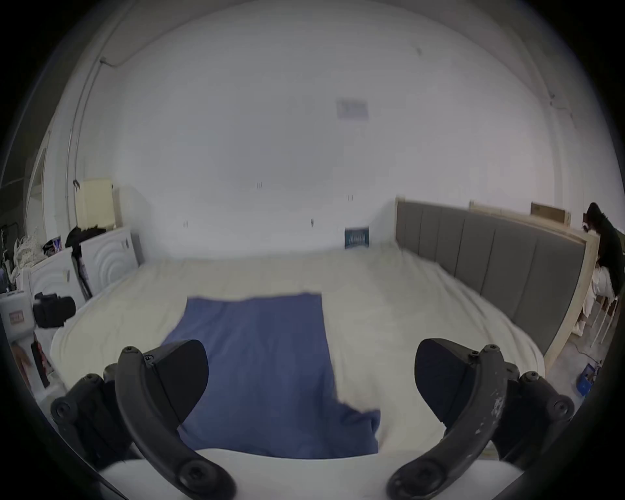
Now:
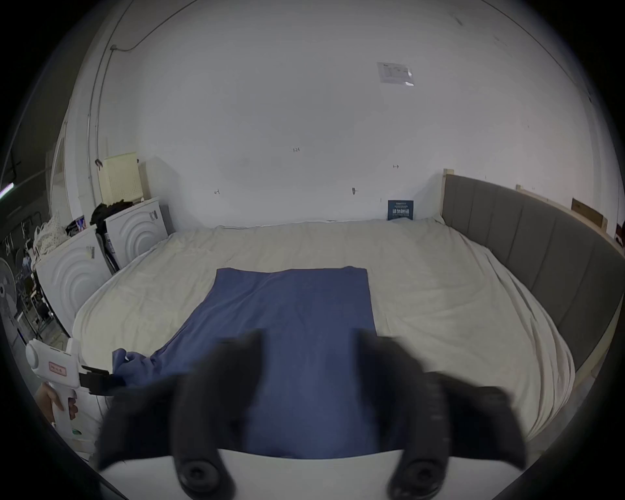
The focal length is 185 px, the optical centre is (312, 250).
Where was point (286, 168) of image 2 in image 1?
[250, 202]
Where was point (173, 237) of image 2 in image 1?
[144, 267]
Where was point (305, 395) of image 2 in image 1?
[267, 401]
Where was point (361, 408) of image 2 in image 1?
[317, 409]
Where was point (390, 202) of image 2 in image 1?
[346, 231]
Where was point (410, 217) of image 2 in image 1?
[366, 243]
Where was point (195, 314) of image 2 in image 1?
[168, 338]
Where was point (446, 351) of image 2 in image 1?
[394, 357]
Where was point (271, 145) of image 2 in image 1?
[237, 181]
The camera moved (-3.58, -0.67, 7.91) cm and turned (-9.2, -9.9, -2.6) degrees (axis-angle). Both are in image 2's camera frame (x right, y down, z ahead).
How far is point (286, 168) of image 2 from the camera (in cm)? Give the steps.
Same point in image 1: (250, 202)
Lens distortion: too large to triangulate
Depth ≈ 109.2 cm
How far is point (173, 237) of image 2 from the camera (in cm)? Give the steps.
Same point in image 1: (144, 267)
Lens distortion: too large to triangulate
Depth ≈ 112.5 cm
